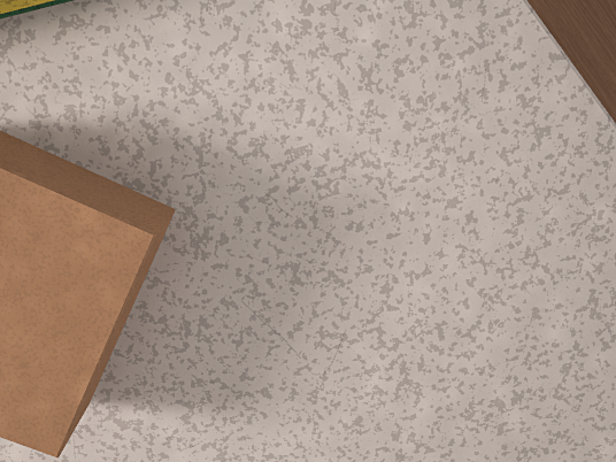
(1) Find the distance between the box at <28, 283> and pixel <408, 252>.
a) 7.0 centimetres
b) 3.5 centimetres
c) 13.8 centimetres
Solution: c
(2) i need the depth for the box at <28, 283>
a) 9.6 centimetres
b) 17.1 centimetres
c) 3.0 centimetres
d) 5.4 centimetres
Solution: b
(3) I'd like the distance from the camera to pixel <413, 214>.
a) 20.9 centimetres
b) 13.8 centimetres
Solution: a
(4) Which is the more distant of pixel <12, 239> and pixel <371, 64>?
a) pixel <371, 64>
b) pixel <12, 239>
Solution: a
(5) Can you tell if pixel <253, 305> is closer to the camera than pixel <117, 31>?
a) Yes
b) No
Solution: b
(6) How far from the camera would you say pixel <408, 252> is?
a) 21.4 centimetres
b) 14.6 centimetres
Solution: a
